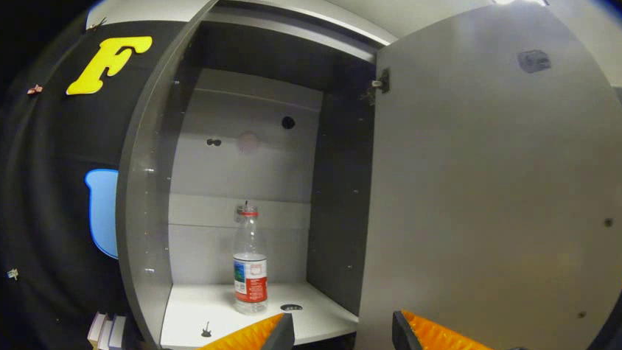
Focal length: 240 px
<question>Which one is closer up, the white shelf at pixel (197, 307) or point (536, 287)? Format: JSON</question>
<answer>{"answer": "point (536, 287)"}</answer>
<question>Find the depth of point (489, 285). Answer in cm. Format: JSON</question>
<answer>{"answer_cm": 16.3}</answer>
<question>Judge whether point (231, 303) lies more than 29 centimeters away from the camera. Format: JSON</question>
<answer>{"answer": true}</answer>
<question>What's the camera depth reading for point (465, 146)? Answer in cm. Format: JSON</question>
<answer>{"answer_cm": 22.8}</answer>
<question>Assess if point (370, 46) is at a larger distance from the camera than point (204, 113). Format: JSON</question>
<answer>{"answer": false}</answer>
